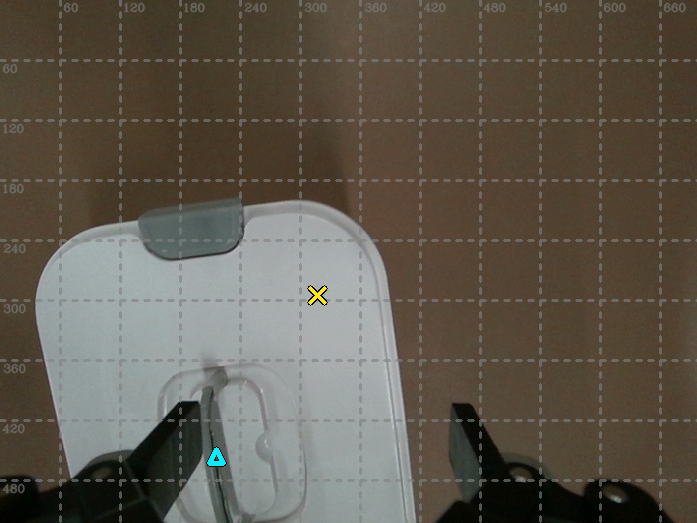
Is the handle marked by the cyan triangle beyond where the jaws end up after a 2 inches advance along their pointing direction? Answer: Yes
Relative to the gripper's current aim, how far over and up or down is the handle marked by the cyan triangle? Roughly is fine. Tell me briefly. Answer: 3 inches left and 3 inches down, roughly.
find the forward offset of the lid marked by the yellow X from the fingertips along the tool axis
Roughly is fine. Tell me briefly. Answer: 4 inches or so.
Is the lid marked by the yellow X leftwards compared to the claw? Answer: Yes
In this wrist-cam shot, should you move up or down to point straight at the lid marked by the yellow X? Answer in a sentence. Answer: Shift up.
